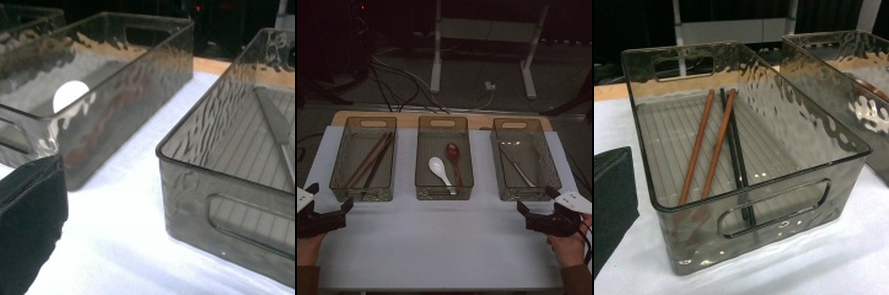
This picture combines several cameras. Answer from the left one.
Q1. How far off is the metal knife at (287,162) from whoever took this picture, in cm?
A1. 24.9

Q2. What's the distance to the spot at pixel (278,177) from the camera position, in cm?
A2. 23.7

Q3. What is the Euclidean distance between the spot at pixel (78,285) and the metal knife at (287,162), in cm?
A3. 19.7

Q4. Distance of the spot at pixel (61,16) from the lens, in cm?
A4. 45.8

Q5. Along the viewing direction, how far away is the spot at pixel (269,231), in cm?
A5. 19.7

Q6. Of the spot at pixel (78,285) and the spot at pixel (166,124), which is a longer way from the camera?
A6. spot at pixel (166,124)

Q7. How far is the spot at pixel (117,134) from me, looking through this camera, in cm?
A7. 28.2

